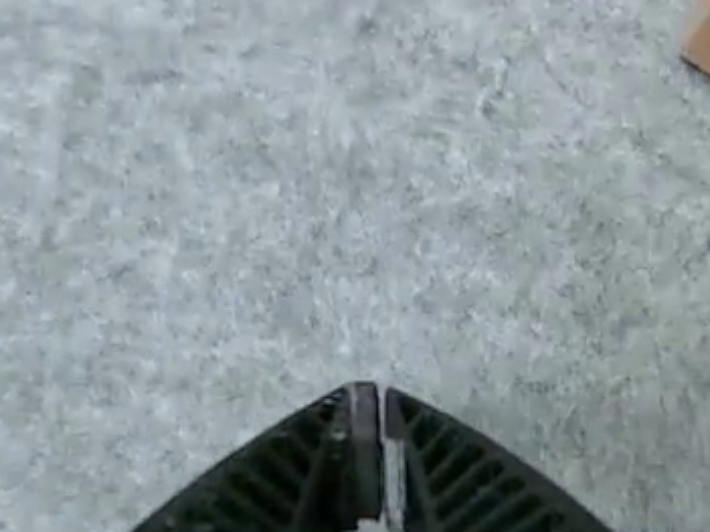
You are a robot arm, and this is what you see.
depth to point x=530, y=486 ... 10.3 cm
depth reading for point x=308, y=235 ... 19.9 cm
spatial distance point x=308, y=235 to point x=530, y=486 ... 10.5 cm
